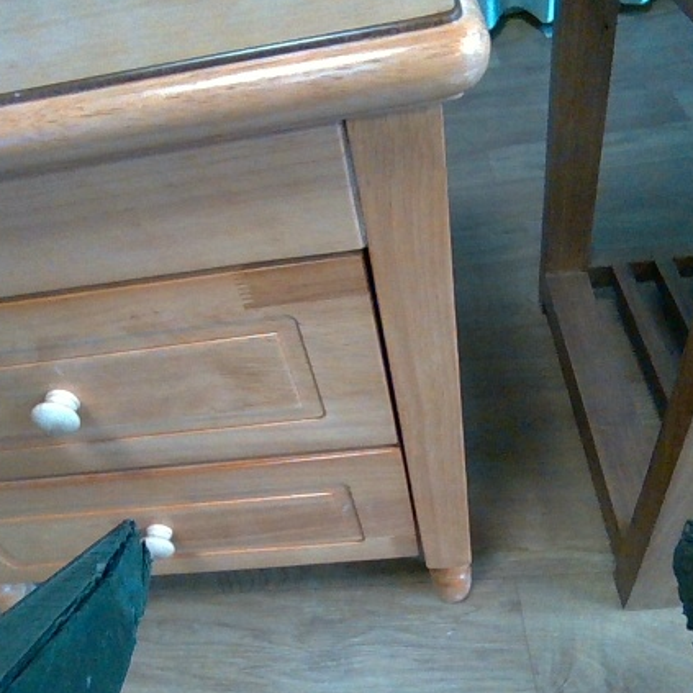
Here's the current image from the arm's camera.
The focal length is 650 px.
the drawer at pixel <326, 507> along-axis offset from the gripper tips (centimetres) = 27.9
gripper lateral delta to the drawer at pixel <326, 507> (centimetres) = 2.1 left
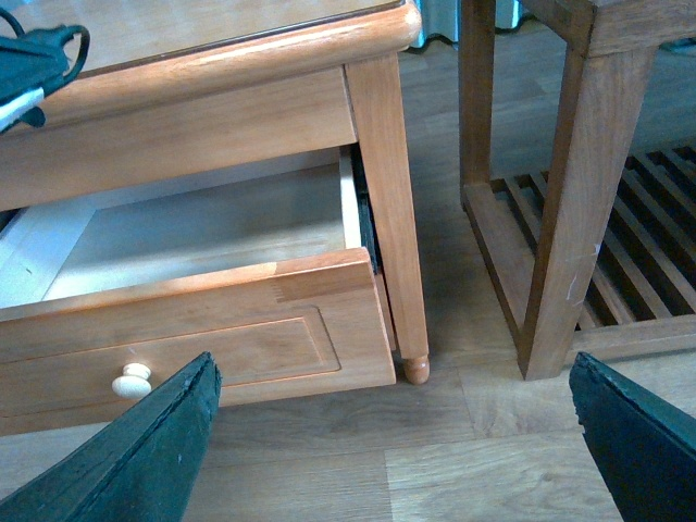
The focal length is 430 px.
the drawer at pixel <247, 271> along-axis offset from the gripper tips (centimetres) = 15.0
gripper lateral delta to the drawer at pixel <247, 271> (centimetres) = 7.0 left
